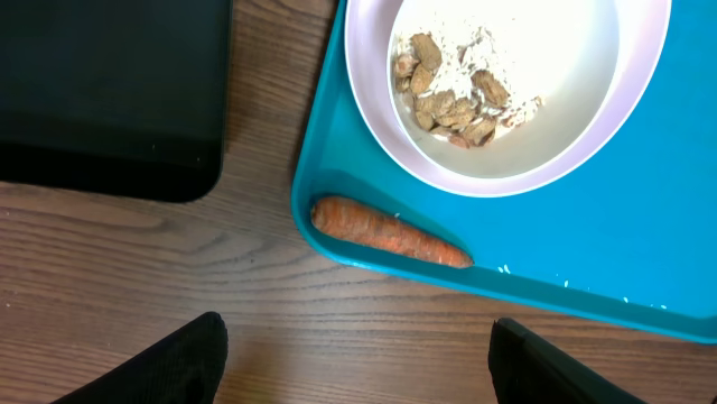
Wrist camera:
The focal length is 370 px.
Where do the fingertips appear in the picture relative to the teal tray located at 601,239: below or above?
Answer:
below
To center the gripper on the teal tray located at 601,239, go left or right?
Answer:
right
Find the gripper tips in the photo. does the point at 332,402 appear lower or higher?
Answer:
lower
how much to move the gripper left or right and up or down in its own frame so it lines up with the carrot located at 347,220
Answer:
left by 0.007 m and down by 0.037 m
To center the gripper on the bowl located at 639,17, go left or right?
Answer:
right
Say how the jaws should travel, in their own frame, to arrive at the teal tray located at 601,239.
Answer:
right by 0.189 m, down by 0.078 m and forward by 0.171 m
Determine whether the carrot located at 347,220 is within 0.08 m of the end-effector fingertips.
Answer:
no
